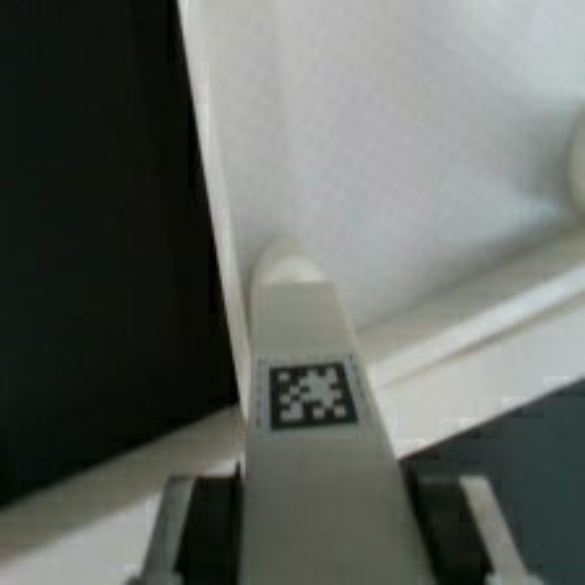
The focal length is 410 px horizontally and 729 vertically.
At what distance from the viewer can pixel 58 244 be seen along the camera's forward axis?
0.573 feet

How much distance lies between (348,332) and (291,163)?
87 mm

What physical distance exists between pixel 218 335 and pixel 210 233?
0.027 m

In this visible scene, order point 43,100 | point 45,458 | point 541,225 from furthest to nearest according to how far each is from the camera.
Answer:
point 541,225 > point 45,458 > point 43,100

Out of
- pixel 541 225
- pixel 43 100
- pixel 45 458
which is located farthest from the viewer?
pixel 541 225

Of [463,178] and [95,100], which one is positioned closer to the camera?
[95,100]

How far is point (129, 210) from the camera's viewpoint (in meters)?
0.177

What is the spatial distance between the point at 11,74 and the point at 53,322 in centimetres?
5.9

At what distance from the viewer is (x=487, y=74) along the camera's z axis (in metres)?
0.192

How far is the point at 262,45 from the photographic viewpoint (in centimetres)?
17.5

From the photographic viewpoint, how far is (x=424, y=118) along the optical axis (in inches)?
7.50

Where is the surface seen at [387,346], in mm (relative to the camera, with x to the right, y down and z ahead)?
(41, 15, 185)

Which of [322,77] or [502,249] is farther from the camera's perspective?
[502,249]

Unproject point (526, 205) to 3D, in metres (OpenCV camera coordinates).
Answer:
(0.113, -0.023, 0.205)

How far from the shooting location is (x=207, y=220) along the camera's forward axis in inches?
7.20

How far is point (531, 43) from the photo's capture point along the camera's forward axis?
0.634ft

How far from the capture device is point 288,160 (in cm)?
18.3

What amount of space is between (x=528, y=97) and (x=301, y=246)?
0.381ft

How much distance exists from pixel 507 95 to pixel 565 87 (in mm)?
30

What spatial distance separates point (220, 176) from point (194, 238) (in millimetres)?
35

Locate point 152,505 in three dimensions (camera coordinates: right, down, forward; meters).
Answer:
(-0.059, 0.050, 0.169)

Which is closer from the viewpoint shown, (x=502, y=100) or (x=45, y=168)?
(x=45, y=168)

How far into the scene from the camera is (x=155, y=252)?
0.181 m
